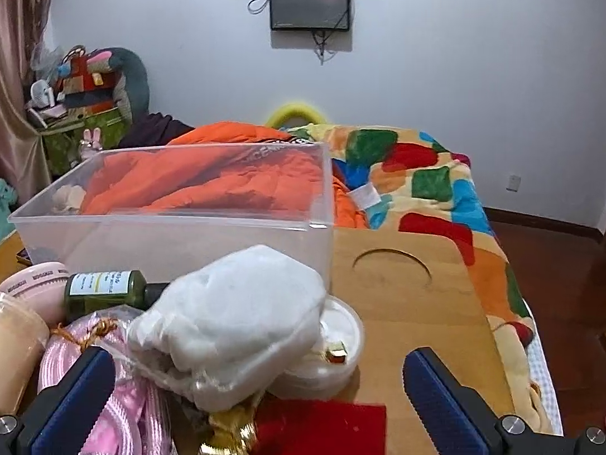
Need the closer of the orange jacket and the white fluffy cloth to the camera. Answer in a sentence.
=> The white fluffy cloth is closest.
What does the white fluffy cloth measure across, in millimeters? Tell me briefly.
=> About 61 mm across.
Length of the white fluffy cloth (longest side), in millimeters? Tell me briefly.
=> About 94 mm.
